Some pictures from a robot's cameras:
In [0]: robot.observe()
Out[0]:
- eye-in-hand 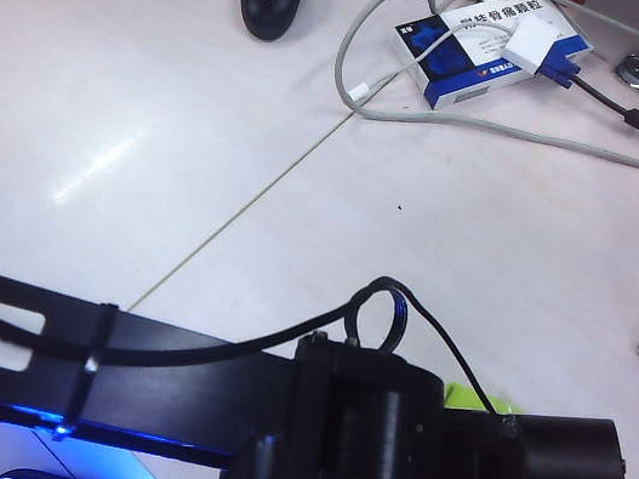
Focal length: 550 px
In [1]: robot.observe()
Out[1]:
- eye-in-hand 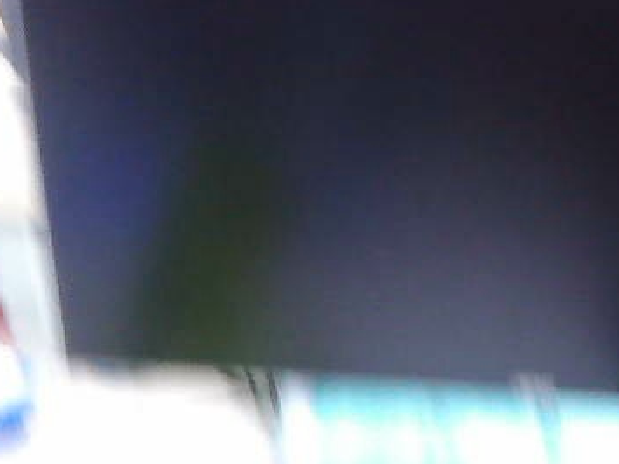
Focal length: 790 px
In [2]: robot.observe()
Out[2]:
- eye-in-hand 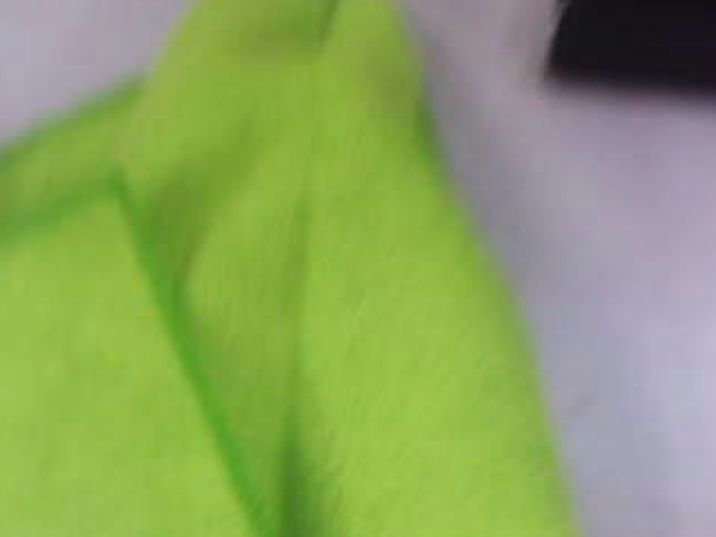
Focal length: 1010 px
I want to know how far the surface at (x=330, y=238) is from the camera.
It's 23.8 cm away.
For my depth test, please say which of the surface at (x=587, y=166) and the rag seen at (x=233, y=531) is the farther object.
It would be the surface at (x=587, y=166).
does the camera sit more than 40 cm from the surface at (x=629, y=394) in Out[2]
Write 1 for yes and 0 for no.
0
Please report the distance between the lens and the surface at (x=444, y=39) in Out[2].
It's 28.2 cm away.
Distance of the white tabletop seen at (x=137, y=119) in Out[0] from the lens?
It's about 51.0 cm away.
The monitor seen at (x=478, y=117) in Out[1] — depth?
Estimated at 32.9 cm.
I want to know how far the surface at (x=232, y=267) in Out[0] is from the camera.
Roughly 45.6 cm.
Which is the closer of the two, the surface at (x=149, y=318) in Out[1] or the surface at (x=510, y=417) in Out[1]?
The nearer one is the surface at (x=149, y=318) in Out[1].
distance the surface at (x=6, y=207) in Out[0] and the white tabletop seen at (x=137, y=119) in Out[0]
Straight line: 13.5 cm.
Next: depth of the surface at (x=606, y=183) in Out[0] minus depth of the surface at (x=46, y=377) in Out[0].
It's 39.6 cm farther away.
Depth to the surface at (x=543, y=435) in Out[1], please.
Maybe 53.6 cm.
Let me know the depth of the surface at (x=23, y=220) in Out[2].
27.4 cm from the camera.
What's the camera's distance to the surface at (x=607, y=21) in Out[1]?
I'd estimate 30.4 cm.
